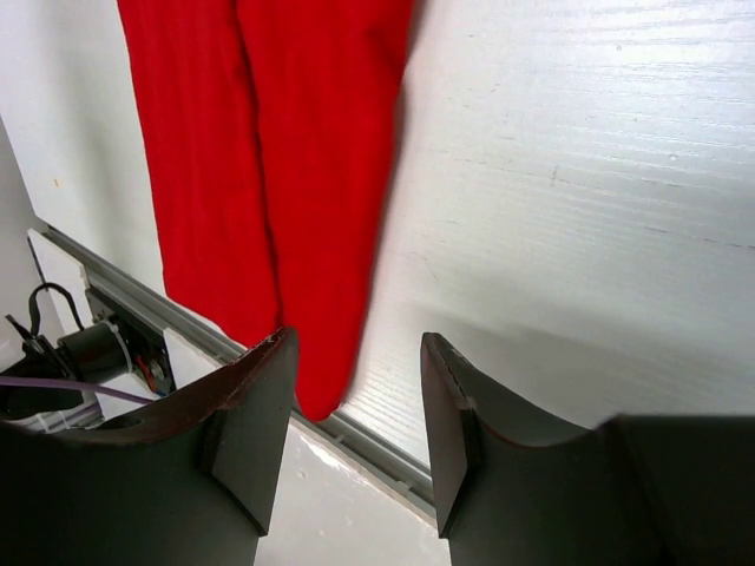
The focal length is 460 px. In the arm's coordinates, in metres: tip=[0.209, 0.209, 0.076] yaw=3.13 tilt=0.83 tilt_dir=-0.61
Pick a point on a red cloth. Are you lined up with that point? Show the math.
Red cloth: at (295, 236)
Spot straight below the gripper: (464, 281)
Gap right in the picture ~ -0.101 m
Gap up in the picture ~ -0.002 m
Picture right, in the arm's axes = (cos(yaw), sin(yaw)) = (cos(3.13), sin(3.13)) = (-1.000, 0.012)
Picture up, in the arm's axes = (-sin(yaw), cos(yaw)) = (-0.012, -1.000)
Move = gap right * picture right + gap up * picture up = -0.101 * (-1.000, 0.012) + (-0.002) * (-0.012, -1.000) = (0.101, 0.001) m
New position = tip + move = (0.209, 0.209) + (0.101, 0.001) = (0.310, 0.210) m
Distance to move = sqrt(0.101**2 + 0.001**2) = 0.101 m
Lined up (within 0.02 m)? 0.101 >= 0.02, so no
